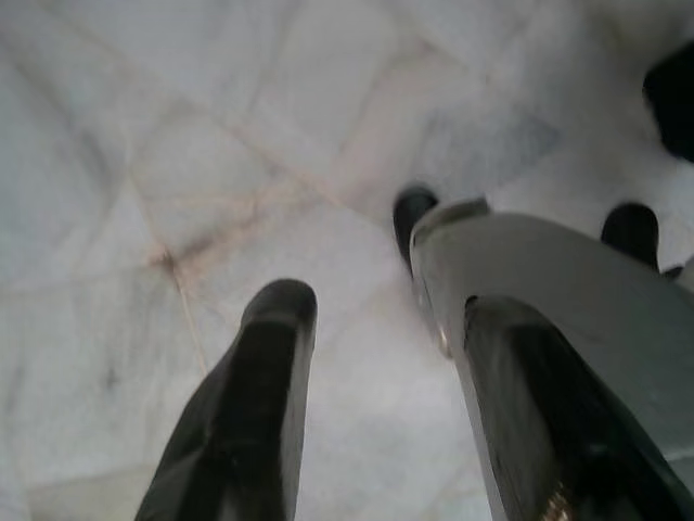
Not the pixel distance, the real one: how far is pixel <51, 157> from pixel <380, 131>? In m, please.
0.505 m.

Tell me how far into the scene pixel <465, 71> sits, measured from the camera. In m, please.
0.610 m.

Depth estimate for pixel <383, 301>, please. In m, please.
0.654 m.

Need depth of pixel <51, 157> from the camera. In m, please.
0.674 m.

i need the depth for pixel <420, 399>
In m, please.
0.670 m.

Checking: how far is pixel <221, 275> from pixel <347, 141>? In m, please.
0.274 m.

